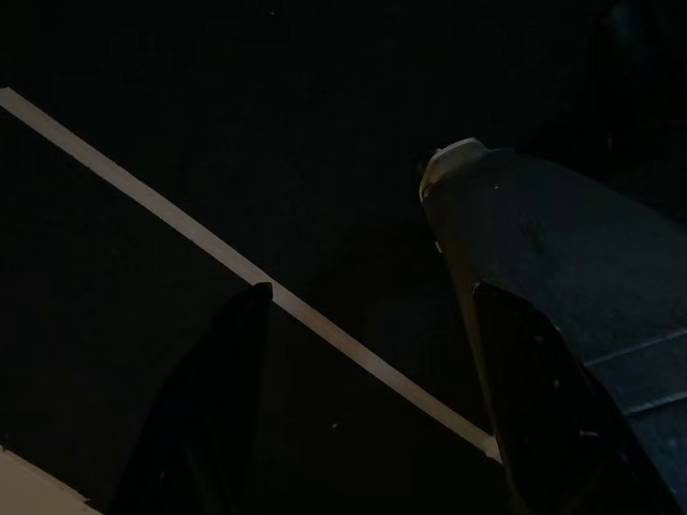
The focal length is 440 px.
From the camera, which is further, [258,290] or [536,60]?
[536,60]

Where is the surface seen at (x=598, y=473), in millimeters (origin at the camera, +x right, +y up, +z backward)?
(37, -32, -64)

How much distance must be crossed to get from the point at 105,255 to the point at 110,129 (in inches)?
6.65

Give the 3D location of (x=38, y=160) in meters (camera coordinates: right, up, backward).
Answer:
(-0.413, 0.129, -0.580)

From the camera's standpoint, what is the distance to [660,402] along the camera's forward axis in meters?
0.09

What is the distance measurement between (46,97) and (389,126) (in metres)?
0.45

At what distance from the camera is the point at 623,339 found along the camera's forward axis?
0.310ft

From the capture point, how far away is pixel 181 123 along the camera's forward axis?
1.842ft

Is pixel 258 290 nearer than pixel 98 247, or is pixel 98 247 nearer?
pixel 258 290

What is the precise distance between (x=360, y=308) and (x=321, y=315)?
0.05m

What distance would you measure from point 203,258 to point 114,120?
0.21 meters

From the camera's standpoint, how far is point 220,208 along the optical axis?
581 millimetres

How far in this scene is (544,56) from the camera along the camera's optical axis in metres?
0.52

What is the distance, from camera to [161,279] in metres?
0.59

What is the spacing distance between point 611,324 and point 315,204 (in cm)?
49.6

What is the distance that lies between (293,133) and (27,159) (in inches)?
14.23

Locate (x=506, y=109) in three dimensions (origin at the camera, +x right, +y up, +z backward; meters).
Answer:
(0.198, 0.182, -0.540)

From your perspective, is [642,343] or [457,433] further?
[457,433]

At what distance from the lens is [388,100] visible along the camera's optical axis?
0.55 m

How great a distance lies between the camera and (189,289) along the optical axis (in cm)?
59.3

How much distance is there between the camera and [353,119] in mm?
558
